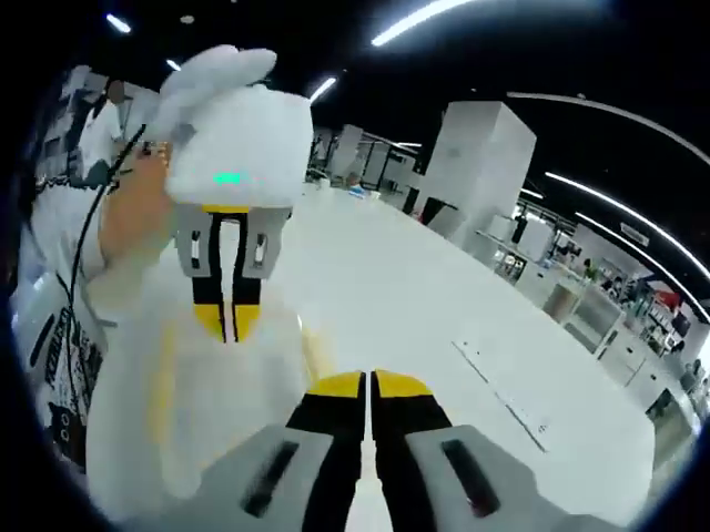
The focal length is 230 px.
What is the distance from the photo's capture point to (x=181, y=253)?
119 mm

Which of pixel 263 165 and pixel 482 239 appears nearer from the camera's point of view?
pixel 263 165

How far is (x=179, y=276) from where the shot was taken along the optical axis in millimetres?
322

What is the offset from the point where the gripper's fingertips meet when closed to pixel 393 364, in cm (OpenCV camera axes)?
(2.5, 8.3, 19.5)

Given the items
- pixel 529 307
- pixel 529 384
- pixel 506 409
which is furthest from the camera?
pixel 529 307

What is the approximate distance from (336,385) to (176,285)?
0.38 m

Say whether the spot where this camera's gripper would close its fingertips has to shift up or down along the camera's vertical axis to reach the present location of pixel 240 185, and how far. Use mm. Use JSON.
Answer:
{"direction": "up", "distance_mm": 86}

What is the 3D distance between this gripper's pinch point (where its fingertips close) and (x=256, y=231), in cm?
11.7

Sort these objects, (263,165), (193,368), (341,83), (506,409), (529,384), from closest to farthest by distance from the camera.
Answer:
(263,165), (193,368), (506,409), (529,384), (341,83)

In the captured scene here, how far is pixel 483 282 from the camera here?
79.7 cm

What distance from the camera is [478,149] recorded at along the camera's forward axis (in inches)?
95.19

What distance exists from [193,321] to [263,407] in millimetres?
165

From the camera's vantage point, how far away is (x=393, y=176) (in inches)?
217.97

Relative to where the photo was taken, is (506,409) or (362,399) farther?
(506,409)

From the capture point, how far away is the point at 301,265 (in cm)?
50.7

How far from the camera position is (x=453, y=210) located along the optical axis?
1.82 m

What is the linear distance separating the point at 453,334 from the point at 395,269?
0.26 meters

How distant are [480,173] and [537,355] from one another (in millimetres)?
2569

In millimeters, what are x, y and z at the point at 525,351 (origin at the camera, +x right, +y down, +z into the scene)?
(369, 194, 437)

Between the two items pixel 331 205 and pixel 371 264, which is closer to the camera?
pixel 371 264

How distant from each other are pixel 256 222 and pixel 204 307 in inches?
2.98

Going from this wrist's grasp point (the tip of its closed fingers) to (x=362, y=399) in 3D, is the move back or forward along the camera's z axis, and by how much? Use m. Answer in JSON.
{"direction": "back", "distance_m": 0.046}

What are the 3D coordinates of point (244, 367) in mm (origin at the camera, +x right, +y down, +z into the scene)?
(-148, 118, 235)

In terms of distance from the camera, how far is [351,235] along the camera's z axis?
80.6cm

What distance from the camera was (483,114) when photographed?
2.28m

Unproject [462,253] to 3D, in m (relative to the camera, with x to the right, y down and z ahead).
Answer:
(0.465, -0.081, 1.101)

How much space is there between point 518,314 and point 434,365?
0.47 meters
